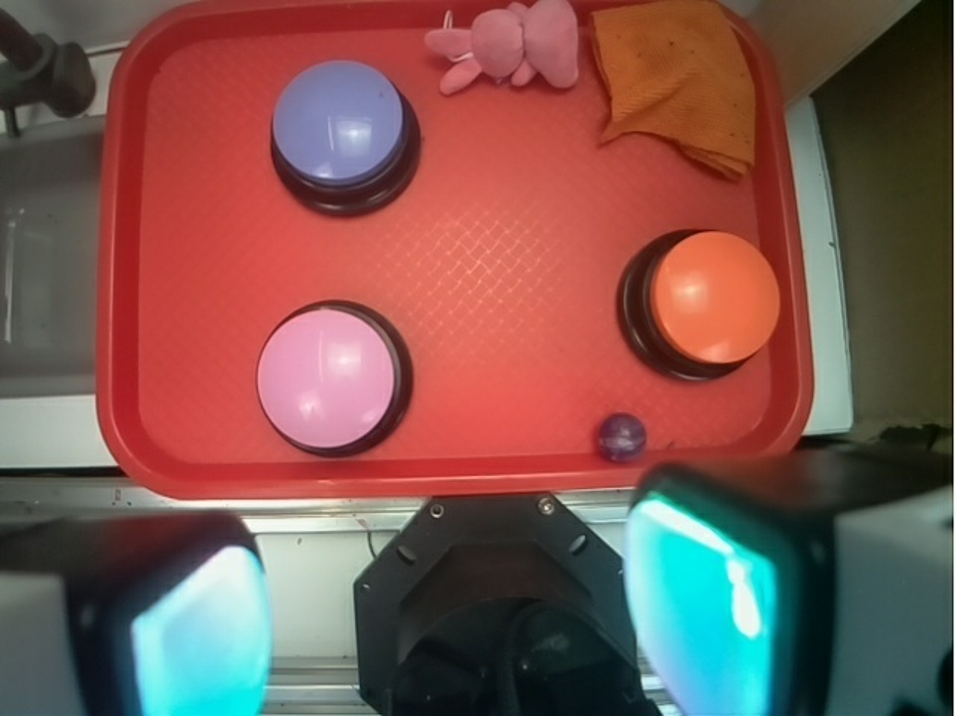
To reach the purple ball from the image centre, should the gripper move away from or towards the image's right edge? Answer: towards
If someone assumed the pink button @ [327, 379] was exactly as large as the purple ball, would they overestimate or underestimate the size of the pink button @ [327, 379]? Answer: underestimate
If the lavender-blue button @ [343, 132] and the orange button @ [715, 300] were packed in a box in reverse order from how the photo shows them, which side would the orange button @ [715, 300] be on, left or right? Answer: left
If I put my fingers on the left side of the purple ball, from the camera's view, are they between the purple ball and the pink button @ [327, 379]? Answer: yes
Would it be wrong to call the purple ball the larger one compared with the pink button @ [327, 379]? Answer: yes
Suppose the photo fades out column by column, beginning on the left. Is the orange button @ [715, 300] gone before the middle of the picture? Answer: no
